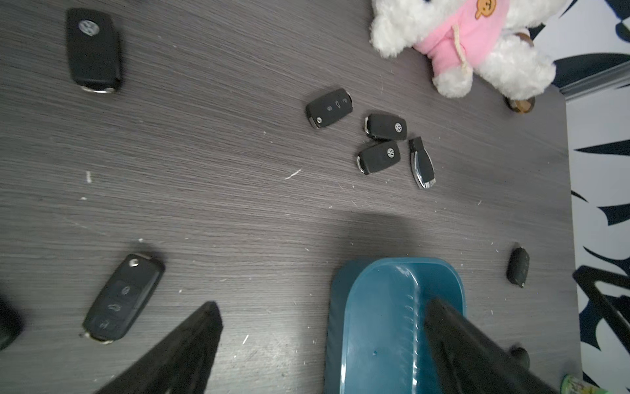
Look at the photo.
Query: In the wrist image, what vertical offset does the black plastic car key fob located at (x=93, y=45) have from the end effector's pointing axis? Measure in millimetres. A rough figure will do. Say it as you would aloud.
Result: Up: one hundred seven millimetres
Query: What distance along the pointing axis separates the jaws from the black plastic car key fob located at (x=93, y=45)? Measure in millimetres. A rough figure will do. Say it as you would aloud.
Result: One hundred sixty-six millimetres
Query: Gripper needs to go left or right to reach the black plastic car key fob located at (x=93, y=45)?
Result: Left
